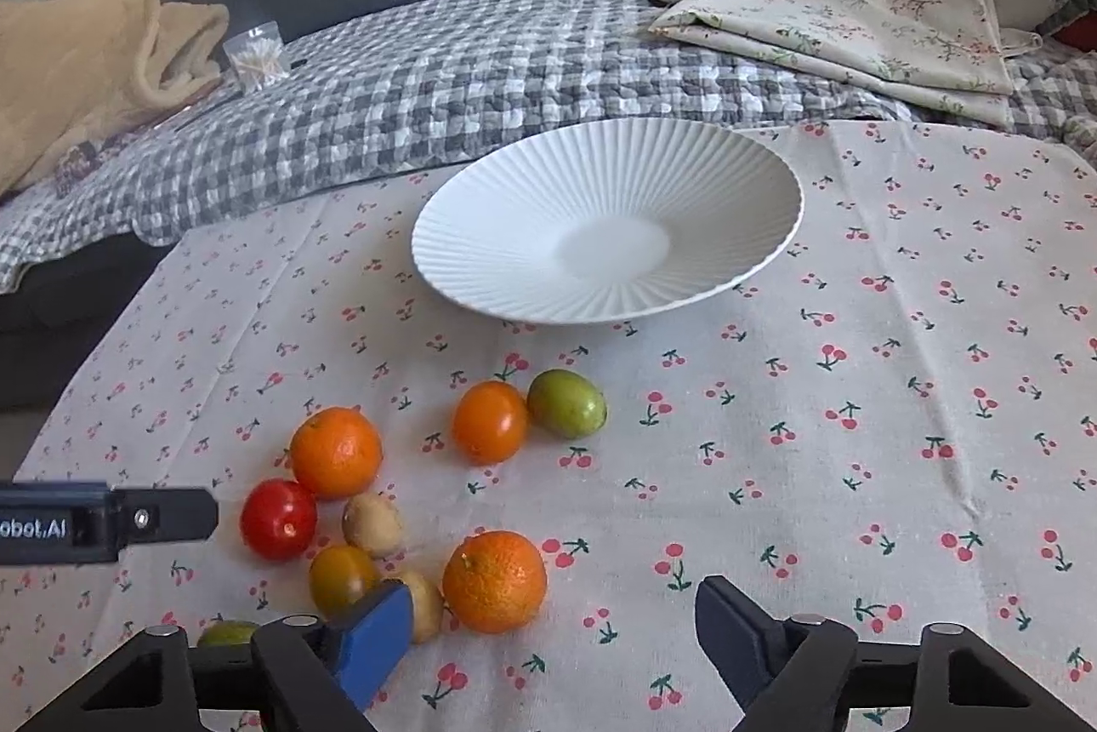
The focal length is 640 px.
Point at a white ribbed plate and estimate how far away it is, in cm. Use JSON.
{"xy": [619, 219], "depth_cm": 37.0}
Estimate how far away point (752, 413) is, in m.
0.264
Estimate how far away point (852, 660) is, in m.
0.078
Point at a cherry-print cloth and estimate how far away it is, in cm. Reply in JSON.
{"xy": [963, 407], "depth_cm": 24.1}
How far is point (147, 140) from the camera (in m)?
0.694
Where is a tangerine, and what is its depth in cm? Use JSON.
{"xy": [496, 572], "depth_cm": 20.9}
